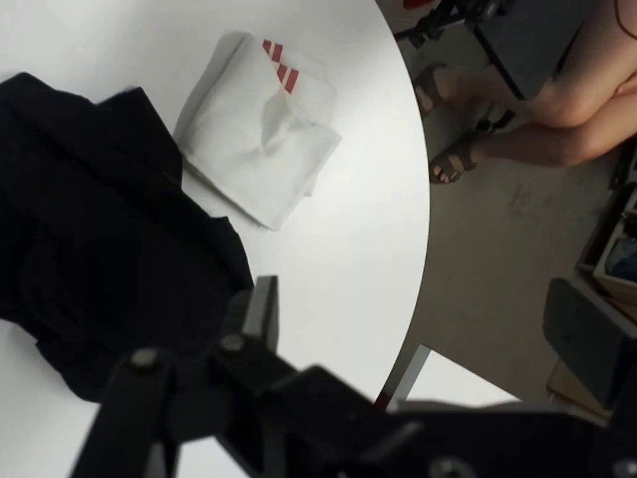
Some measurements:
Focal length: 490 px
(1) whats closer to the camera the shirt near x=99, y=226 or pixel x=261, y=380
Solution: Pixel x=261, y=380
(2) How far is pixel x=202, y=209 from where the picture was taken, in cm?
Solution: 53.5 centimetres
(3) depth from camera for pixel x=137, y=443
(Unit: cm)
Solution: 8.5 centimetres
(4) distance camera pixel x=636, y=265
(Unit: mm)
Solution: 2246 millimetres
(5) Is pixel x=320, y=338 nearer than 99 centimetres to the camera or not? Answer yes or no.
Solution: Yes
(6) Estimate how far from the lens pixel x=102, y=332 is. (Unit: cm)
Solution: 50.0 centimetres
